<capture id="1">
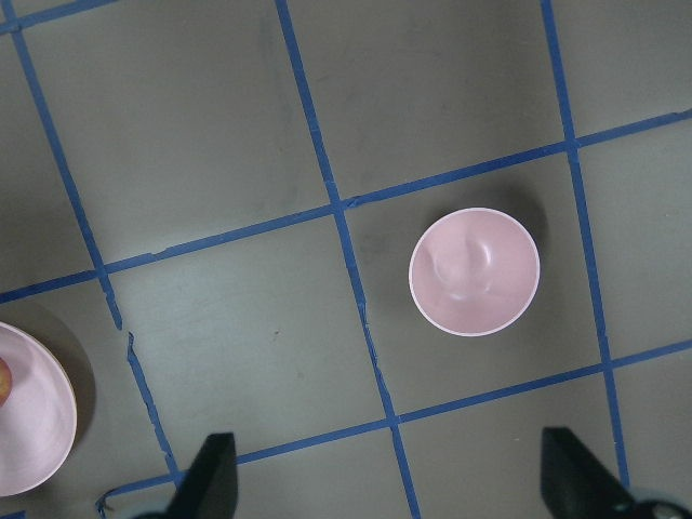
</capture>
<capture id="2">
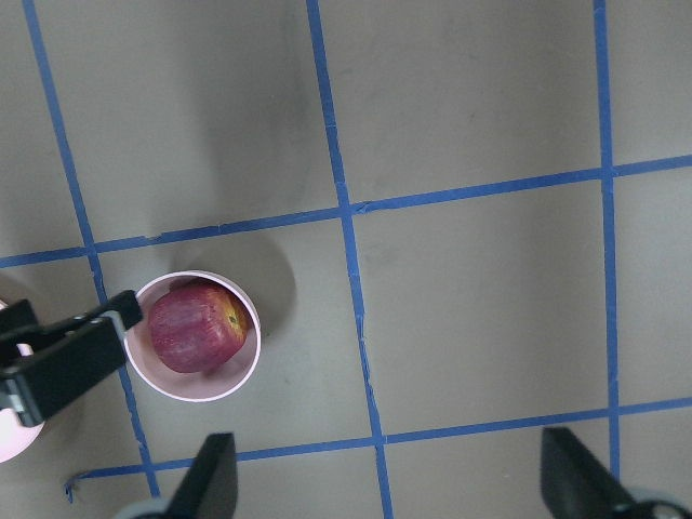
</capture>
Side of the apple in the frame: left.
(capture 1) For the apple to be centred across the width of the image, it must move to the right.
